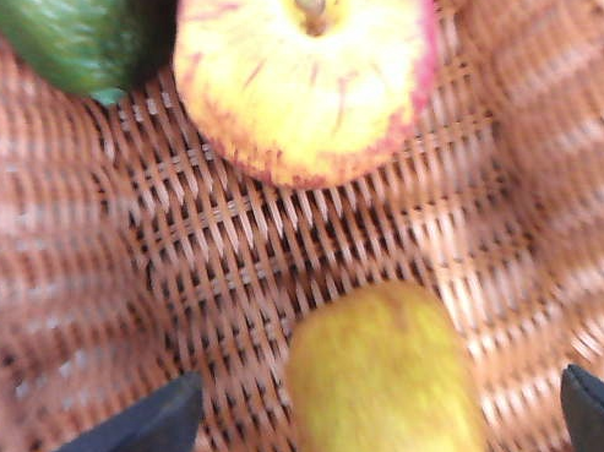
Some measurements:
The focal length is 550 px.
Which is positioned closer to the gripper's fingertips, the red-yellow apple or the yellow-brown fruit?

the yellow-brown fruit

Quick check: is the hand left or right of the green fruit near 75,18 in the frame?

right

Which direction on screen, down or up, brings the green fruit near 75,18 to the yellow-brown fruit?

down

